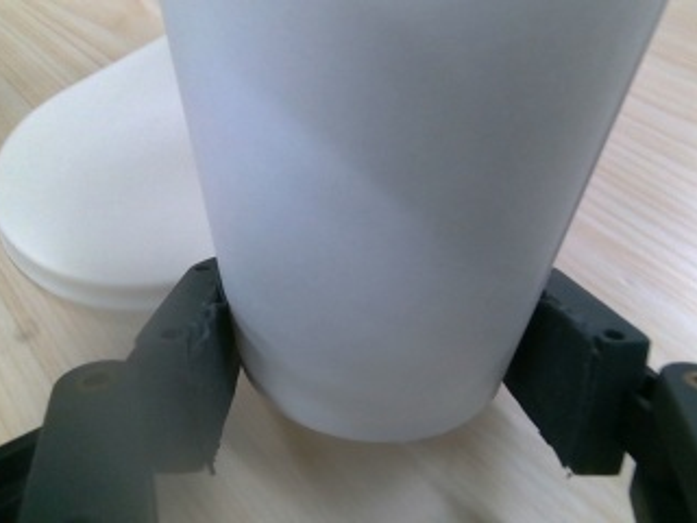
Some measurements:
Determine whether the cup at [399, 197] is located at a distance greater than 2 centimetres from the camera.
yes
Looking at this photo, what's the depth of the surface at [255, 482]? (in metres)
0.102 metres
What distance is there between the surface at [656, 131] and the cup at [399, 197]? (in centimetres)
17.4 centimetres
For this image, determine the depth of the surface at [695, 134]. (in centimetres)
18.0 centimetres
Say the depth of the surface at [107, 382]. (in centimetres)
6.2 centimetres
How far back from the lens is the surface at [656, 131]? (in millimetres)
179 millimetres
